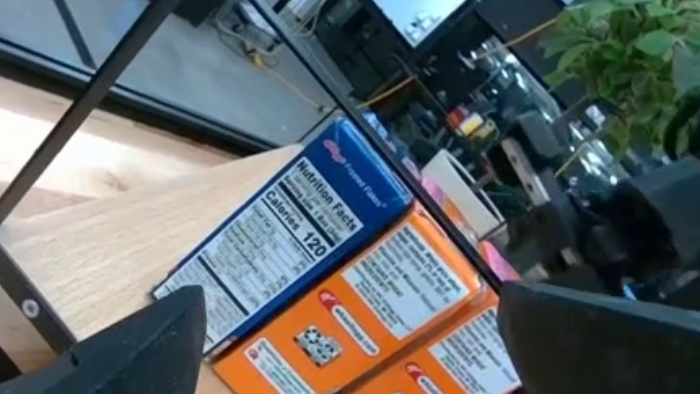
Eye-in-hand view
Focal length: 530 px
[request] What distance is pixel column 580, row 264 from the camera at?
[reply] 0.324 m
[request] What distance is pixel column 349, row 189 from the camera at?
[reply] 0.191 m
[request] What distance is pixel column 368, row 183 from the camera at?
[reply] 0.189 m
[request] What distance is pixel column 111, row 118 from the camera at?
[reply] 0.417 m
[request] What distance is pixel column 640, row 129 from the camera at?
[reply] 0.485 m
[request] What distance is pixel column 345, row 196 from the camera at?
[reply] 0.192 m
